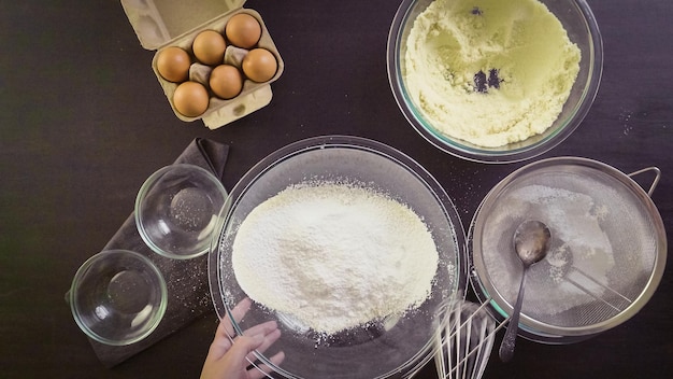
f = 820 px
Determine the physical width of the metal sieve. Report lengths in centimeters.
24
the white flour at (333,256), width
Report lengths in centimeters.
23
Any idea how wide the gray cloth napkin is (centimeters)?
13
